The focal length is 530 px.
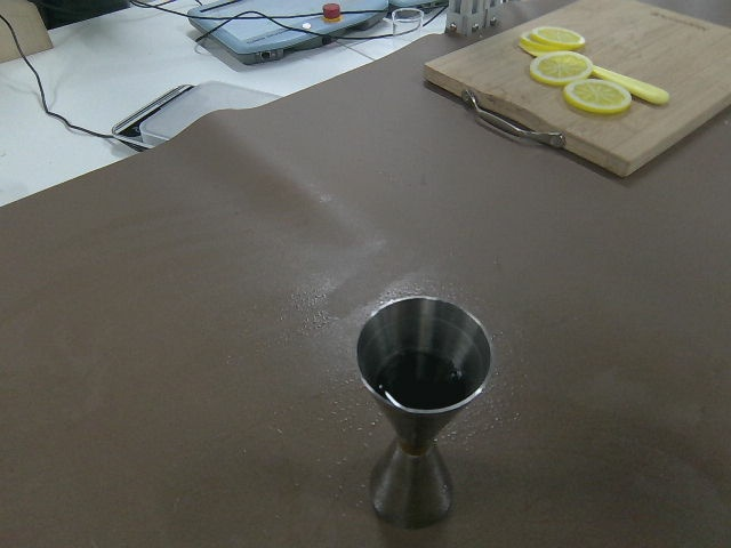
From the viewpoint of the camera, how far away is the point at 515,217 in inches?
15.96

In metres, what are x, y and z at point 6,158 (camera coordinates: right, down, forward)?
(-0.458, -0.152, 0.673)

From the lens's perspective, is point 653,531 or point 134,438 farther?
point 134,438

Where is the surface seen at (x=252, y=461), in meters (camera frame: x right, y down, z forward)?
(-0.058, 0.096, 0.275)

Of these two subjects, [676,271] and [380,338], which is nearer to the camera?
[380,338]

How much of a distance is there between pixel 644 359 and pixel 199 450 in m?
0.258

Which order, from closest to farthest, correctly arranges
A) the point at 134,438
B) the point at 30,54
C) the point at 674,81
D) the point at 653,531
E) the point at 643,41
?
the point at 653,531 → the point at 134,438 → the point at 674,81 → the point at 643,41 → the point at 30,54

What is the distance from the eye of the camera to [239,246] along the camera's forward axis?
0.390 metres

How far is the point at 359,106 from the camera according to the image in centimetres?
52.9

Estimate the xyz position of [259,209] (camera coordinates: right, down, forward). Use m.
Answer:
(-0.084, -0.053, 0.419)

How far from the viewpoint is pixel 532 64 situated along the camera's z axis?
1.747 ft

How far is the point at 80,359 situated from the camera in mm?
323

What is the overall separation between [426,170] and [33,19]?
2.640 feet

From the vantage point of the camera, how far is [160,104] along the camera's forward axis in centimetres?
71.1

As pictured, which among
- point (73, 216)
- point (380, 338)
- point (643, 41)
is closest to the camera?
point (380, 338)

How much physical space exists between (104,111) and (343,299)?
0.589 meters

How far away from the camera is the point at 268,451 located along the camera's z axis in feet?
0.914

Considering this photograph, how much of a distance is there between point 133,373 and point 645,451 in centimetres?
28.7

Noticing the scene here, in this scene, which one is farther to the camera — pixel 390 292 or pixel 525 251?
pixel 525 251

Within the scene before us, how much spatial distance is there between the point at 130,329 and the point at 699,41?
2.109 feet

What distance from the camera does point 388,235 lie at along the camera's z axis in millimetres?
394

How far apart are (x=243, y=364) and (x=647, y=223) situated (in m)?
0.309

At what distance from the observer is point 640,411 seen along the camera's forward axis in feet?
0.951
